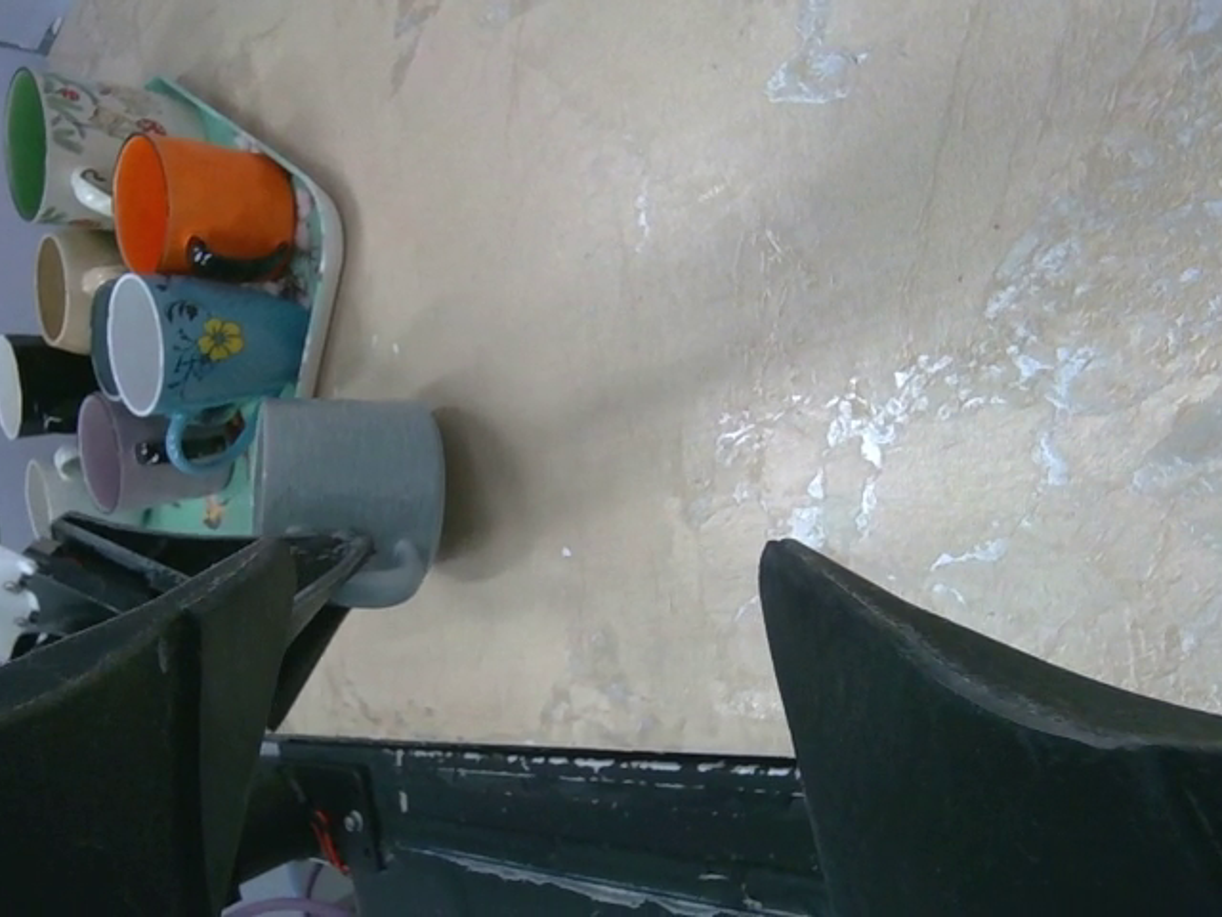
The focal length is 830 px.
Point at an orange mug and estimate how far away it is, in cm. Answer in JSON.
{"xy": [201, 201], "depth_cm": 48.1}
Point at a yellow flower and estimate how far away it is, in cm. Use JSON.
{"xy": [224, 335], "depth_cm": 47.7}
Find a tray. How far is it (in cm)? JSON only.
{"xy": [218, 514], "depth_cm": 66.7}
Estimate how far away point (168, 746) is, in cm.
9.9
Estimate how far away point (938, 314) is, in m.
0.270
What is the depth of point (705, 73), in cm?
32.0
